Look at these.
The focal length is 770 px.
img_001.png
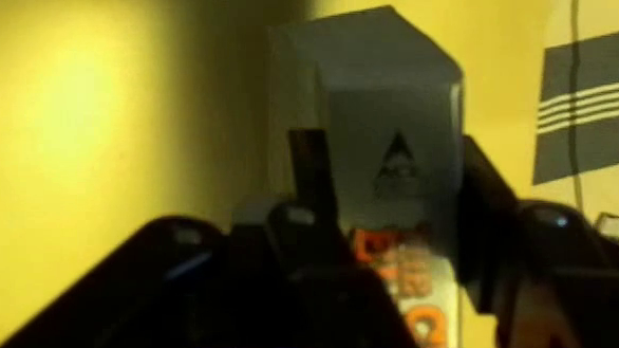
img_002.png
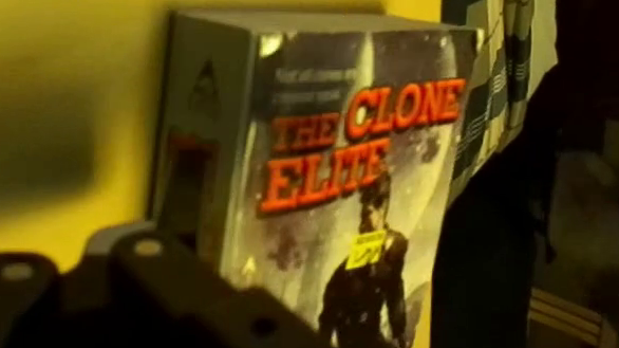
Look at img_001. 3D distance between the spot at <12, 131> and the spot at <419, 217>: 15cm
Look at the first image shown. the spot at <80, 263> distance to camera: 28cm
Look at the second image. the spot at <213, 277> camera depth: 11cm
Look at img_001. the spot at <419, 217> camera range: 16cm
